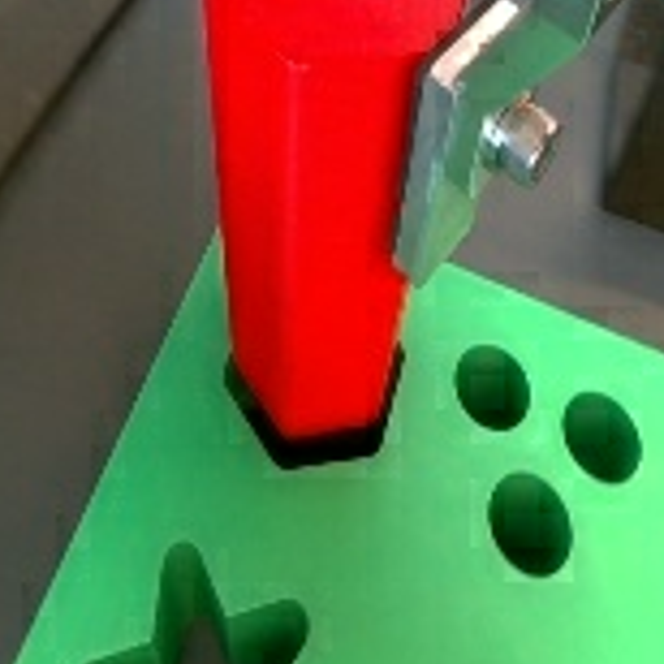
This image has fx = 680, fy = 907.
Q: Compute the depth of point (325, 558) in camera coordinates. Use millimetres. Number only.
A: 177
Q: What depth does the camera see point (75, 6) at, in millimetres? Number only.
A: 320
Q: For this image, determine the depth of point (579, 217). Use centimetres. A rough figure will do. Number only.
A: 30
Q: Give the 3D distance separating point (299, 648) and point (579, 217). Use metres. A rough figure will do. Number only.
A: 0.19
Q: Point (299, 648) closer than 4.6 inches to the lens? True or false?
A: false
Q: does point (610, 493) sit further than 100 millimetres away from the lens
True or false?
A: true
